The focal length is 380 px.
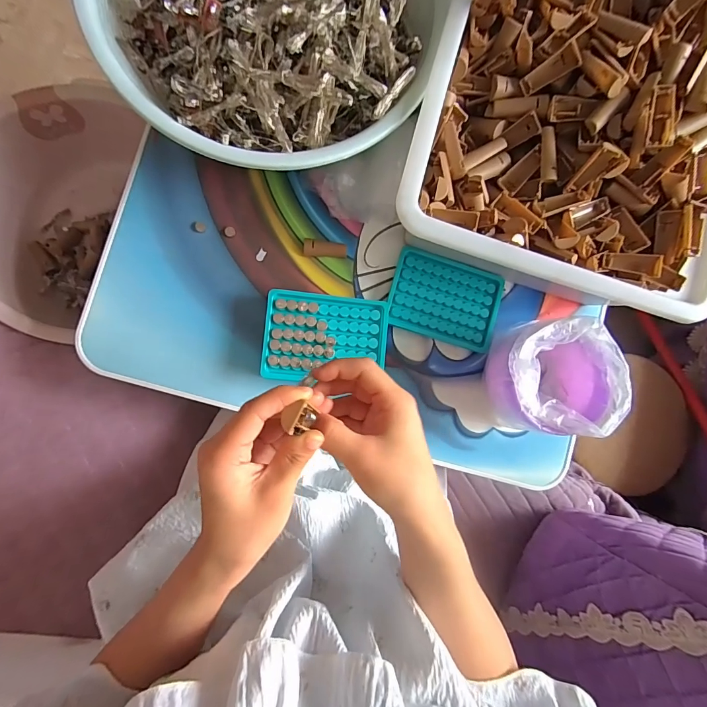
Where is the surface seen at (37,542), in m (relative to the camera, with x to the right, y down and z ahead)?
(-0.369, 0.221, 0.444)

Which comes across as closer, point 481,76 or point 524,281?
point 481,76

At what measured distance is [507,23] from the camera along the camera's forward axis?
1.137ft

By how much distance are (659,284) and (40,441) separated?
70.2 cm

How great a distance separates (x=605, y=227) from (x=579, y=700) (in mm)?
385

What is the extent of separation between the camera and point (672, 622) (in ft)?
1.063

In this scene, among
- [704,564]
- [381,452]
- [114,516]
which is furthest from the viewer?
[114,516]

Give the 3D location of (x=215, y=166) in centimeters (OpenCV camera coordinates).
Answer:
(-15.7, -21.2, 42.9)

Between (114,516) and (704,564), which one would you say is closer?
(704,564)

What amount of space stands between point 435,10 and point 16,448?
0.650 m

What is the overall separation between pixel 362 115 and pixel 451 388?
0.307m

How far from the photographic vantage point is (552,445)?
0.466m

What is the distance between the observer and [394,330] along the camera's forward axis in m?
0.452

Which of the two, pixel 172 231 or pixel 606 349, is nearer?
pixel 606 349

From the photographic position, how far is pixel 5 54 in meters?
0.880

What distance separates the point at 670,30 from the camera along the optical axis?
1.107 ft

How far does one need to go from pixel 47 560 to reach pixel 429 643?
1.498ft

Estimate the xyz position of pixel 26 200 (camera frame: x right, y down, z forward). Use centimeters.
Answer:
(-47.6, -22.2, 55.1)

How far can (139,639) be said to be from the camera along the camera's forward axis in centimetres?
25.7

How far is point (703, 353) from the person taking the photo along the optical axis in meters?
0.812

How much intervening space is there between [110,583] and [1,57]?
1.194 m

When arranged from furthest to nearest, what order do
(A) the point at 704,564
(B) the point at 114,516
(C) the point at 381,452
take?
(B) the point at 114,516 > (A) the point at 704,564 > (C) the point at 381,452

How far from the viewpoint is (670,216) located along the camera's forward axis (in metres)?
0.372
